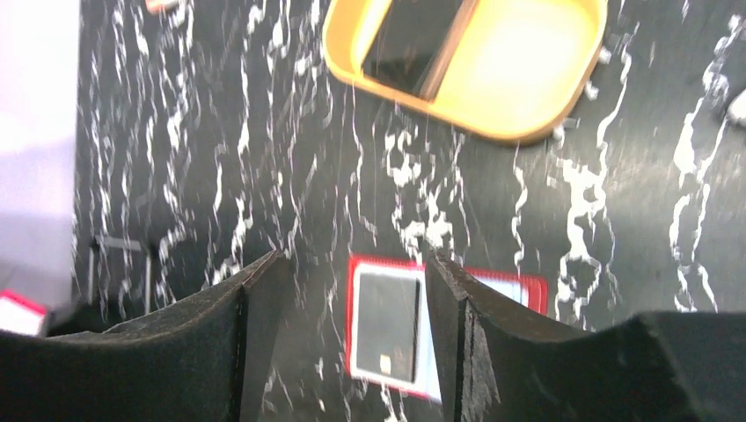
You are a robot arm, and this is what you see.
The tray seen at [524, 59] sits 20.0 cm from the gripper's fingertips.
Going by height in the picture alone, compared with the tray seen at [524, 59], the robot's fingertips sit lower.
